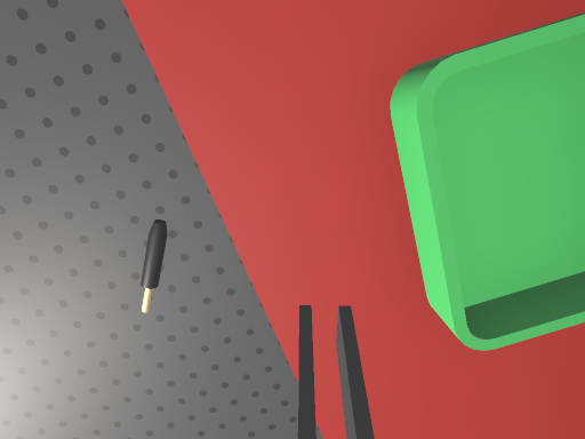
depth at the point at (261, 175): 20 centimetres
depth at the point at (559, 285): 23 centimetres
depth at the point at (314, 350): 24 centimetres
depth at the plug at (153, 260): 20 centimetres
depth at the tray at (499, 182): 21 centimetres
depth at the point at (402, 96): 18 centimetres
